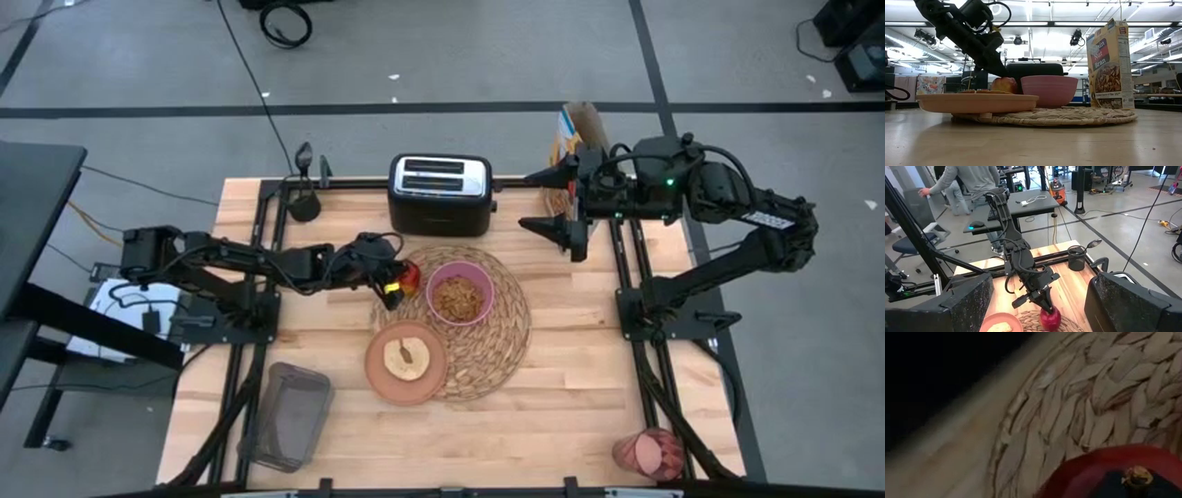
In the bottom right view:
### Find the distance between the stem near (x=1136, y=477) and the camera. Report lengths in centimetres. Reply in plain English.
Somewhere near 9.4 centimetres.

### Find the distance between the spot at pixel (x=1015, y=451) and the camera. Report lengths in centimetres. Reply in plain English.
Somewhere near 20.8 centimetres.

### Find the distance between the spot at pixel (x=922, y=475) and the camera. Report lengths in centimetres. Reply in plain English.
Somewhere near 20.9 centimetres.

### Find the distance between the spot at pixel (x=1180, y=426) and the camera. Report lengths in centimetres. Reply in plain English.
Somewhere near 21.7 centimetres.

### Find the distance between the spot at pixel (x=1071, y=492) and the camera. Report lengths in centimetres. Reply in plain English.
Somewhere near 11.0 centimetres.

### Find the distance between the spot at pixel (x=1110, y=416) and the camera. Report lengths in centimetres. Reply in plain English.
Somewhere near 22.5 centimetres.

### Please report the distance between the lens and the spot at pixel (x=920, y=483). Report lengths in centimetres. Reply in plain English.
The spot at pixel (x=920, y=483) sits about 20.7 centimetres away.

